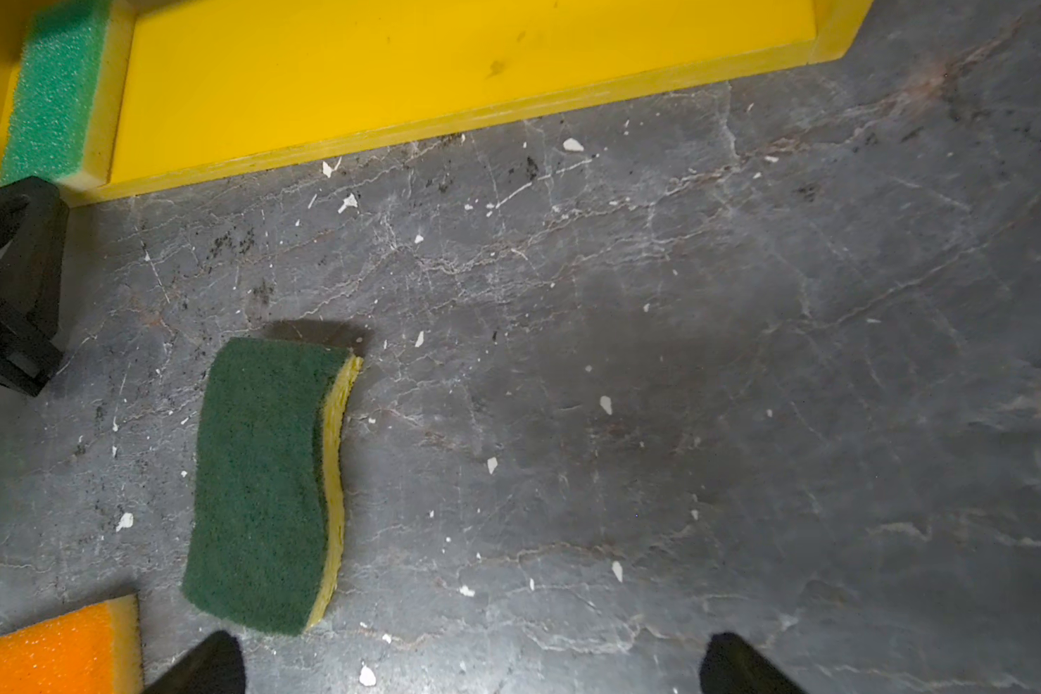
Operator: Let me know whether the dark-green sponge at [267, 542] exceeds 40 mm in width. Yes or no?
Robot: yes
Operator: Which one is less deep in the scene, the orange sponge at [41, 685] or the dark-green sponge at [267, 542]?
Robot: The dark-green sponge is nearer.
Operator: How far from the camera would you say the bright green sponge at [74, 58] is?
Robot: About 278 mm from the camera.
